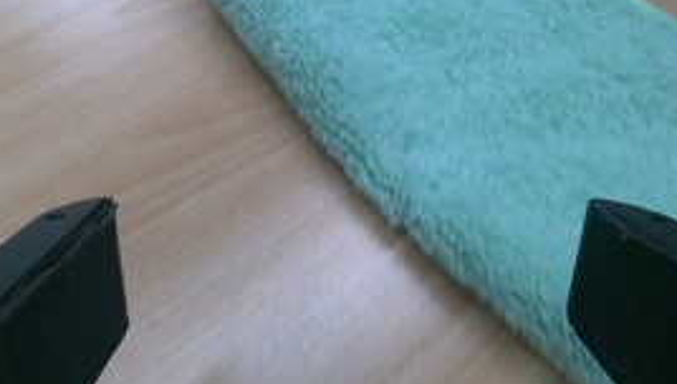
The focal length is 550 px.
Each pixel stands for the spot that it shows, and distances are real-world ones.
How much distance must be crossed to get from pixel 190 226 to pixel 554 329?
102 millimetres

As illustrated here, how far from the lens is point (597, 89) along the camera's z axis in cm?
17.7

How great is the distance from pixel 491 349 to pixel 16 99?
169 millimetres

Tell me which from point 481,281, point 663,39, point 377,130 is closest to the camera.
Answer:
point 481,281

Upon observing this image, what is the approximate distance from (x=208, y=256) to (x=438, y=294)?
0.214 ft

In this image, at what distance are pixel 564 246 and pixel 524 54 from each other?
2.73 inches

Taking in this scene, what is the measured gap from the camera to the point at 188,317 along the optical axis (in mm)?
144

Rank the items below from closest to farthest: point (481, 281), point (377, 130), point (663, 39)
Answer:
point (481, 281), point (377, 130), point (663, 39)

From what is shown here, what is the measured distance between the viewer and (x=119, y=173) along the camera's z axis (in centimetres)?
16.7

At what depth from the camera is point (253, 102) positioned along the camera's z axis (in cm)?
18.3

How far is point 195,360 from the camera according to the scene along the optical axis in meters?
0.138

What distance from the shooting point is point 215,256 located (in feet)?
0.504

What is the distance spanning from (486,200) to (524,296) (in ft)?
0.094

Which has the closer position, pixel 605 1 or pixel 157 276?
pixel 157 276

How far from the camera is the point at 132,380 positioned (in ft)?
0.443

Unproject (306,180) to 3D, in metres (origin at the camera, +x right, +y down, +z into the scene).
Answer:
(-0.010, -0.003, 0.169)

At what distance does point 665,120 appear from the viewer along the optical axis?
173mm

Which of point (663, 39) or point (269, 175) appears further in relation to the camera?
point (663, 39)

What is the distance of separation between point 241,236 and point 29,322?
9.0 centimetres

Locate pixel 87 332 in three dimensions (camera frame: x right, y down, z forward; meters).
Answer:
(-0.039, 0.022, 0.083)

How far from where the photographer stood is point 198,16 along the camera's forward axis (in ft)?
0.664

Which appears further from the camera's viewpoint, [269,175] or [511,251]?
[269,175]

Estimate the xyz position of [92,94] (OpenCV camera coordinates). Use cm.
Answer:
(-8.2, -3.2, 18.2)
